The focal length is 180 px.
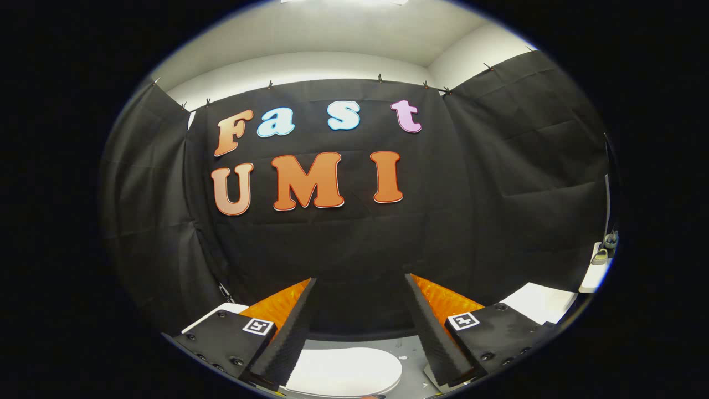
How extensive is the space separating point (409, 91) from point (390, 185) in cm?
89.2

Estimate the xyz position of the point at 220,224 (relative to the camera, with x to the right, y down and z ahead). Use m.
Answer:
(-0.869, 0.128, 0.888)

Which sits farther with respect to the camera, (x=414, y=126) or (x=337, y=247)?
(x=414, y=126)

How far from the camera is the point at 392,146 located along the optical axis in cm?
99.9

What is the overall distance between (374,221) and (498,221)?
0.754 metres

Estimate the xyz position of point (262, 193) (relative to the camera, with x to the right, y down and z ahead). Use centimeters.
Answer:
(-52.1, -8.5, 88.4)

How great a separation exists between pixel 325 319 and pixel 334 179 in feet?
3.311

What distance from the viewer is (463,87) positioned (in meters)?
0.971

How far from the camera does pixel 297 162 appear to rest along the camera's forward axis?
90.6 cm

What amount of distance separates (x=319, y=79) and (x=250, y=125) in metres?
0.659

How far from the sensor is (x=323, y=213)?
3.010ft

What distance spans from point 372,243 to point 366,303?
0.457 metres

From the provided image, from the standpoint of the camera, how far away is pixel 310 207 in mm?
909

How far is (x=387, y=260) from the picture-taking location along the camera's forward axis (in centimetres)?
95.6

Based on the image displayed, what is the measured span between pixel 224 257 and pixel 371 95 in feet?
5.284

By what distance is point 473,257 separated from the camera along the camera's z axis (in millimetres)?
975

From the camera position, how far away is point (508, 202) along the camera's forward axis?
767mm

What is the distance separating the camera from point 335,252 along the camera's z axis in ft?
3.038

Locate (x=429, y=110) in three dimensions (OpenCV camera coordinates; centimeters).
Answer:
(50.8, -80.6, 106.9)
